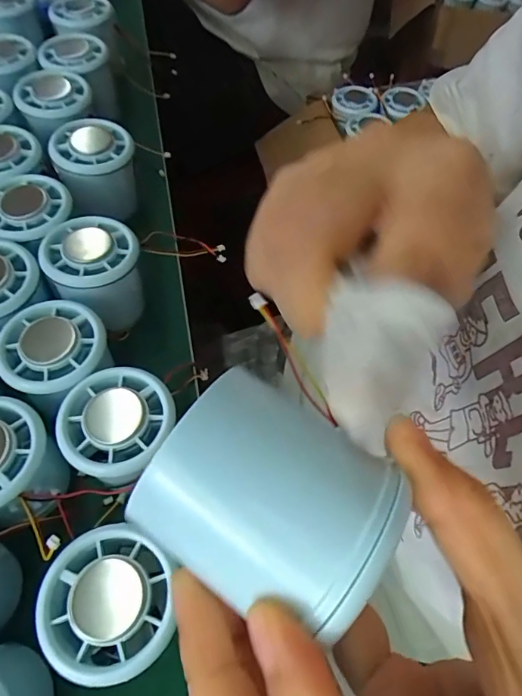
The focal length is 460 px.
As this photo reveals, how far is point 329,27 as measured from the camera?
0.63 m

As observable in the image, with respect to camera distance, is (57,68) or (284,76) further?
(284,76)

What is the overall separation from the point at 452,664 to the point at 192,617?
0.265 feet

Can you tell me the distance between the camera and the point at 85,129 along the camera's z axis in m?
0.34

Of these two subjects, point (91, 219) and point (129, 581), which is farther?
point (91, 219)

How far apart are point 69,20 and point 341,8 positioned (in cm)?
37.3

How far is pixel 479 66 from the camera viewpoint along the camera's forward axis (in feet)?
0.91

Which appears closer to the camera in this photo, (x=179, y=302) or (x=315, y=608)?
(x=315, y=608)

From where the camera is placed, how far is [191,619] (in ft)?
0.38

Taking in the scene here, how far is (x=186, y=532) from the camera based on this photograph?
0.371 feet

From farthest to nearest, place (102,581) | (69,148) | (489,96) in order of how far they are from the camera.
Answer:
(69,148) → (489,96) → (102,581)

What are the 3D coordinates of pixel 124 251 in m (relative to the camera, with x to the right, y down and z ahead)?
(-0.084, -0.059, 0.283)

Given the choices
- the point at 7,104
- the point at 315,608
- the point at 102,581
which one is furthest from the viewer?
the point at 7,104

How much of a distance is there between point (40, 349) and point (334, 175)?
0.19 m

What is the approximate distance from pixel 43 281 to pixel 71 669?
203 millimetres

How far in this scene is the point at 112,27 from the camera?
437mm

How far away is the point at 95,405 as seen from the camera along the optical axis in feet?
0.76

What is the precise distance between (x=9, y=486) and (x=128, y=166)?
22.8 centimetres

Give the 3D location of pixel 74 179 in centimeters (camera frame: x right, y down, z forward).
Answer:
(-13.1, -11.8, 32.5)

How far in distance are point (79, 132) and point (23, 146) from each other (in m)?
0.04

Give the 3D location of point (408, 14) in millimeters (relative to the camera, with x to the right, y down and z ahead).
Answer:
(299, -674, 936)

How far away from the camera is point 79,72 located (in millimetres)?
383

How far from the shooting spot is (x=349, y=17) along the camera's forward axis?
0.64 m
